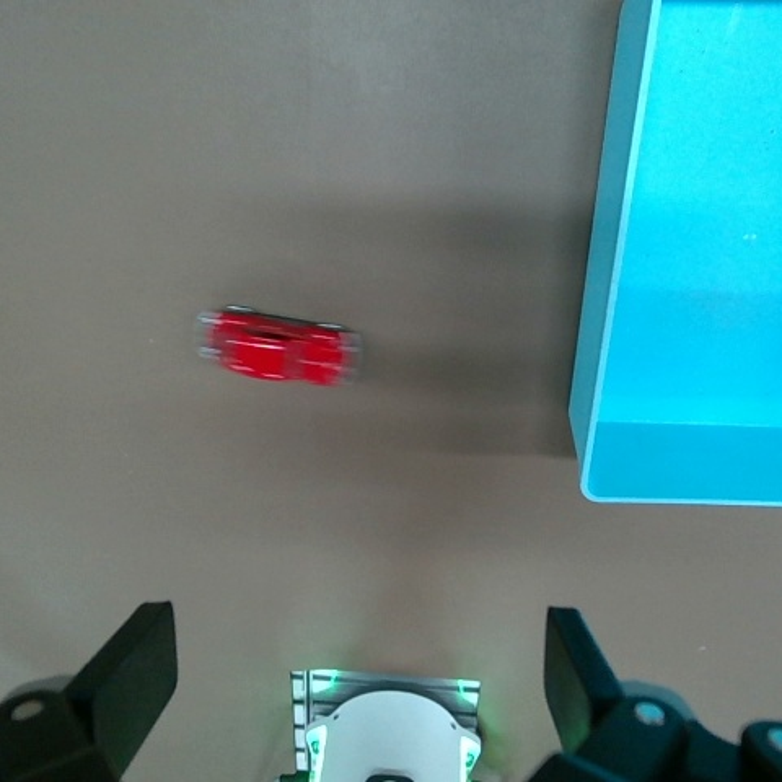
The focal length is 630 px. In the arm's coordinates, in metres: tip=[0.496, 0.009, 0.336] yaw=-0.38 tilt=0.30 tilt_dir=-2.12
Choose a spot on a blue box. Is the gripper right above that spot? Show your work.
Blue box: at (750, 367)
Where the gripper would land: (411, 291)
Offset right in the image ≈ 0.265 m
Offset up in the image ≈ -0.060 m
Image right, in the arm's axes = (cos(yaw), sin(yaw)) = (cos(-0.38), sin(-0.38)) = (0.929, -0.371)
Image up, in the arm's axes = (-sin(yaw), cos(yaw)) = (0.371, 0.929)
Move = offset right · image right + offset up · image up = 0.265 · (0.929, -0.371) + (-0.060) · (0.371, 0.929) = (0.224, -0.154) m
Target = tip + move = (0.496, 0.009) + (0.224, -0.154) = (0.720, -0.145) m
Distance to move = √(0.224² + (-0.154)²) = 0.272 m
Lined up (within 0.02 m)? 0.272 ≥ 0.02, so no
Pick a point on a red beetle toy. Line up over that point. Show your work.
Red beetle toy: at (253, 342)
Where the gripper would land: (411, 291)
Offset right in the image ≈ -0.118 m
Offset up in the image ≈ -0.032 m
Image right, in the arm's axes = (cos(yaw), sin(yaw)) = (cos(-0.38), sin(-0.38)) = (0.929, -0.371)
Image up, in the arm's axes = (-sin(yaw), cos(yaw)) = (0.371, 0.929)
Move = offset right · image right + offset up · image up = -0.118 · (0.929, -0.371) + (-0.032) · (0.371, 0.929) = (-0.121, 0.014) m
Target = tip + move = (0.496, 0.009) + (-0.121, 0.014) = (0.375, 0.023) m
Distance to move = √((-0.121)² + 0.014²) = 0.122 m
Lined up before moving (within 0.02 m)? 0.122 ≥ 0.02, so no
